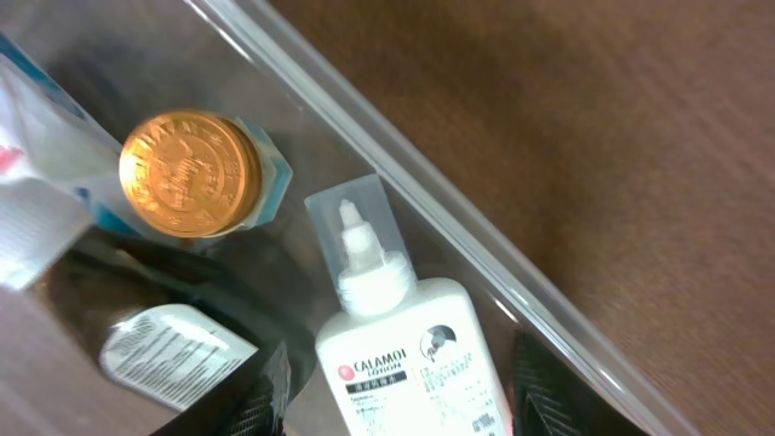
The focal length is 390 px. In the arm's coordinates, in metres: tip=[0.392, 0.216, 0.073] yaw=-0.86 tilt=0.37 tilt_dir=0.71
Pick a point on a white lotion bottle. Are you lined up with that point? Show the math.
White lotion bottle: pixel (406, 345)
Where the gripper would land: (383, 308)
Gap right in the picture ~ 0.007 m
Gap up in the picture ~ -0.013 m
Picture right, in the arm's axes = (cos(yaw), sin(yaw)) = (cos(-0.86), sin(-0.86)) = (0.652, -0.758)
Picture up, in the arm's axes = (-sin(yaw), cos(yaw)) = (0.758, 0.652)
Move = gap right * picture right + gap up * picture up = 0.007 * (0.652, -0.758) + (-0.013) * (0.758, 0.652) = (-0.005, -0.014) m
Target = tip + move = (0.392, 0.216) + (-0.005, -0.014) = (0.387, 0.202) m
Length of the move = sqrt((-0.005)**2 + (-0.014)**2) = 0.015 m
Lined up (within 0.02 m)? 0.015 < 0.02, so yes
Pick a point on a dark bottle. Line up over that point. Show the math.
Dark bottle: pixel (176, 351)
Where the gripper would land: (383, 308)
Gap right in the picture ~ -0.067 m
Gap up in the picture ~ -0.011 m
Picture right, in the arm's axes = (cos(yaw), sin(yaw)) = (cos(-0.86), sin(-0.86)) = (0.652, -0.758)
Picture up, in the arm's axes = (-sin(yaw), cos(yaw)) = (0.758, 0.652)
Move = gap right * picture right + gap up * picture up = -0.067 * (0.652, -0.758) + (-0.011) * (0.758, 0.652) = (-0.052, 0.044) m
Target = tip + move = (0.392, 0.216) + (-0.052, 0.044) = (0.340, 0.260) m
Length of the move = sqrt((-0.052)**2 + 0.044**2) = 0.068 m
Already lined up (within 0.02 m)? 0.068 >= 0.02, so no
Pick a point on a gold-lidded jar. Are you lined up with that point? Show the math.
Gold-lidded jar: pixel (189, 173)
Where the gripper would land: (383, 308)
Gap right in the picture ~ -0.059 m
Gap up in the picture ~ 0.045 m
Picture right, in the arm's axes = (cos(yaw), sin(yaw)) = (cos(-0.86), sin(-0.86)) = (0.652, -0.758)
Picture up, in the arm's axes = (-sin(yaw), cos(yaw)) = (0.758, 0.652)
Move = gap right * picture right + gap up * picture up = -0.059 * (0.652, -0.758) + 0.045 * (0.758, 0.652) = (-0.004, 0.074) m
Target = tip + move = (0.392, 0.216) + (-0.004, 0.074) = (0.388, 0.290) m
Length of the move = sqrt((-0.004)**2 + 0.074**2) = 0.074 m
Lined up (within 0.02 m)? 0.074 >= 0.02, so no
